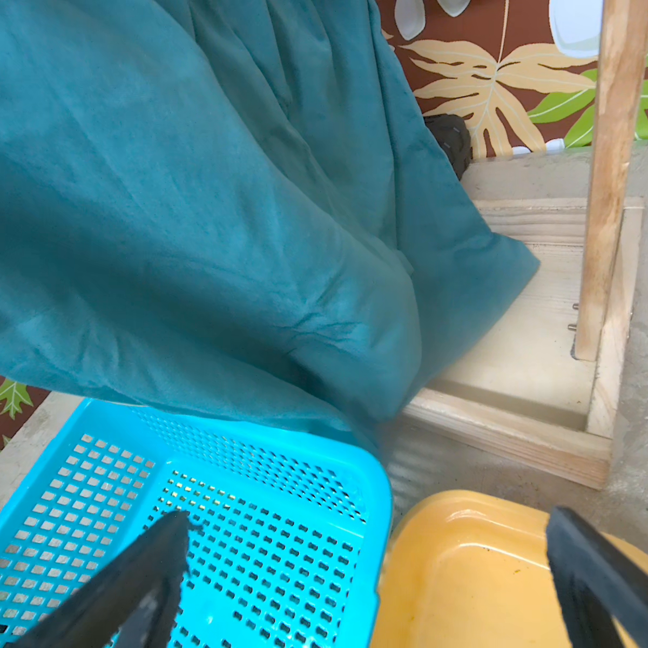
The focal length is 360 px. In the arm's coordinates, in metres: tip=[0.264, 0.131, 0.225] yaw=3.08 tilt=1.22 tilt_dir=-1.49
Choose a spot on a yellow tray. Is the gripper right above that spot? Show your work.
Yellow tray: pixel (466, 561)
Where the gripper would land: (482, 618)
Offset right in the image: about -0.005 m
Offset up in the image: about 0.031 m
Image right, in the arm's axes = (cos(yaw), sin(yaw)) = (cos(3.08), sin(3.08)) = (-0.998, 0.062)
Image up, in the arm's axes = (-sin(yaw), cos(yaw)) = (-0.062, -0.998)
Move = offset right * image right + offset up * image up = -0.005 * (-0.998, 0.062) + 0.031 * (-0.062, -0.998) = (0.003, -0.031) m
New position = tip + move = (0.264, 0.131) + (0.003, -0.031) = (0.267, 0.100) m
Length of the move = sqrt(0.003^2 + (-0.031)^2) = 0.031 m
Lined up (within 0.02 m)? 0.031 >= 0.02, so no
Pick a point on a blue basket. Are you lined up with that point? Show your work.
Blue basket: pixel (242, 504)
Where the gripper would land: (482, 618)
Offset right in the image: about -0.216 m
Offset up in the image: about 0.091 m
Image right, in the arm's axes = (cos(yaw), sin(yaw)) = (cos(3.08), sin(3.08)) = (-0.998, 0.062)
Image up, in the arm's axes = (-sin(yaw), cos(yaw)) = (-0.062, -0.998)
Move = offset right * image right + offset up * image up = -0.216 * (-0.998, 0.062) + 0.091 * (-0.062, -0.998) = (0.210, -0.104) m
New position = tip + move = (0.264, 0.131) + (0.210, -0.104) = (0.474, 0.027) m
Length of the move = sqrt(0.210^2 + (-0.104)^2) = 0.234 m
Lined up (within 0.02 m)? 0.234 >= 0.02, so no
